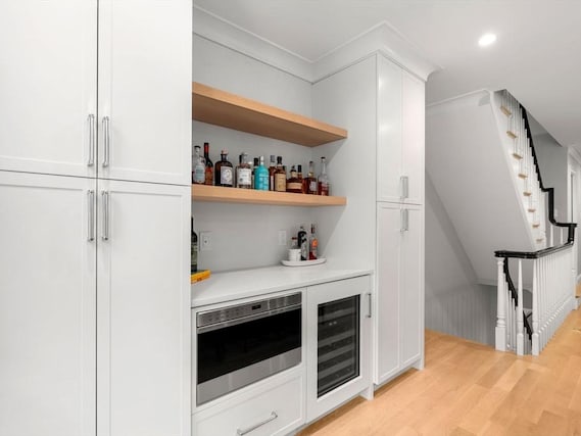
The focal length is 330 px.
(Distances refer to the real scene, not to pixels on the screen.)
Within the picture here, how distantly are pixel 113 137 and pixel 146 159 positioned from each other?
0.14 m

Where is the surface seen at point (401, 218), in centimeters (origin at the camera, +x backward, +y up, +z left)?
(-244, 0, -83)

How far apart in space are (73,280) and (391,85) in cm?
225

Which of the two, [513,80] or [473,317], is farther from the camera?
[473,317]

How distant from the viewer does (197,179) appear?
1.84 meters

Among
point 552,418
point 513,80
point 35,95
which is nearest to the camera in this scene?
point 35,95

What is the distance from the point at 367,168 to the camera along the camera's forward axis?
90.7 inches

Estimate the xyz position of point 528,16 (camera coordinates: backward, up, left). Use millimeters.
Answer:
(-2037, 1247, -1474)

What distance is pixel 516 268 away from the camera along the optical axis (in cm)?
469

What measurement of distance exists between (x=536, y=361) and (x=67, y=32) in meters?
3.85

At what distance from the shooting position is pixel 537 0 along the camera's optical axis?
1894mm

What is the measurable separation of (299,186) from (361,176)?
0.45 m

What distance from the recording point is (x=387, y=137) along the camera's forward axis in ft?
7.63

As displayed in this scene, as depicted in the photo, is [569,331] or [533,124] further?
[533,124]

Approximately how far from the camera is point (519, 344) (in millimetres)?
2989

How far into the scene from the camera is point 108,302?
1187mm

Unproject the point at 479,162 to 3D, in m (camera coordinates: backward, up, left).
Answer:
(-3.65, 0.61, -2.10)

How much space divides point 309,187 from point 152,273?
1.40 m

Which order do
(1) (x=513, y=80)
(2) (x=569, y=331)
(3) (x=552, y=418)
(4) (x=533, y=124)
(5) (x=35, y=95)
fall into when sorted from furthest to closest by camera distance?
(4) (x=533, y=124)
(2) (x=569, y=331)
(1) (x=513, y=80)
(3) (x=552, y=418)
(5) (x=35, y=95)

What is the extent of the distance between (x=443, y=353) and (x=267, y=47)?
299cm

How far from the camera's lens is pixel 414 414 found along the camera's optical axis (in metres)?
2.06

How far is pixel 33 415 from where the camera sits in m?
1.05

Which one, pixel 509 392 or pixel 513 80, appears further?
pixel 513 80
